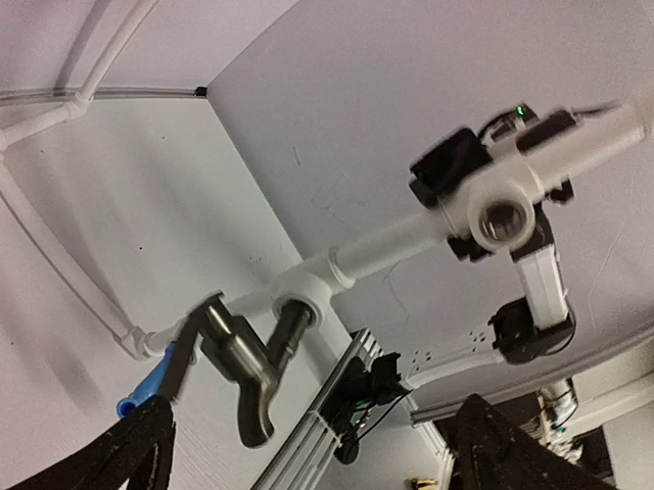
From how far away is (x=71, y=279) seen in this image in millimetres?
370

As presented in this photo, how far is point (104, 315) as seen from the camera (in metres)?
0.39

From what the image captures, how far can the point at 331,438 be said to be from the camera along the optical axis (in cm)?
59.3

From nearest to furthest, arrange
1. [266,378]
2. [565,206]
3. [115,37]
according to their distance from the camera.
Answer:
[266,378], [115,37], [565,206]

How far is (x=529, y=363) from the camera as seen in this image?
684 mm

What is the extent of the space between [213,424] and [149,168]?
0.44 m

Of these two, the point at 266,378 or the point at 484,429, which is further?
the point at 266,378

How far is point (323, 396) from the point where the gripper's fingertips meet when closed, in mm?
602

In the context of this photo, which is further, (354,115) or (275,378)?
(354,115)

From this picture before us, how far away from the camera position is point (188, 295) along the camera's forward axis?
1.710ft

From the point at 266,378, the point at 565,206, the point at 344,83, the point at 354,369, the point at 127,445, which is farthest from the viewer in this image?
the point at 354,369

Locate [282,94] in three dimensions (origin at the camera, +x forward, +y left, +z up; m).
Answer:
(0.744, 0.082, 0.331)

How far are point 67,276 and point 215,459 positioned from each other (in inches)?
12.73

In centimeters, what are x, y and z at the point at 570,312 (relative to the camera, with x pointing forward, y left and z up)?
(43.5, -39.2, -11.5)

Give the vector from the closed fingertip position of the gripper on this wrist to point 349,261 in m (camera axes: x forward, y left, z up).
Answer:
(0.158, -0.023, 0.035)

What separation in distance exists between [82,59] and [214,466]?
67.8cm

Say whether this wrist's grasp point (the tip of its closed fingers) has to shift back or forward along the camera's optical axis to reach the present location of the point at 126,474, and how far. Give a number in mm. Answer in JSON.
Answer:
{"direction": "back", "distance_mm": 31}

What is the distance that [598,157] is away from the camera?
0.16 meters

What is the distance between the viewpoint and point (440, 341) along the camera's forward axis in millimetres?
774

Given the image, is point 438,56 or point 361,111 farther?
point 361,111

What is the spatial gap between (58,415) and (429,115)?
77.0 centimetres

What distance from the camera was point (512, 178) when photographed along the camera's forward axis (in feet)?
0.60

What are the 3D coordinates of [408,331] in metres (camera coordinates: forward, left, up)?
(0.800, -0.217, -0.222)

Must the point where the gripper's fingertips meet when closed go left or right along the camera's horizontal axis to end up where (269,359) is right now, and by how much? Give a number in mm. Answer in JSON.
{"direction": "left", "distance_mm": 29}

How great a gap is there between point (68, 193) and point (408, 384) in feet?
2.12

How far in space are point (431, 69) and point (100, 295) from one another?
685mm

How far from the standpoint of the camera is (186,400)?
43.0cm
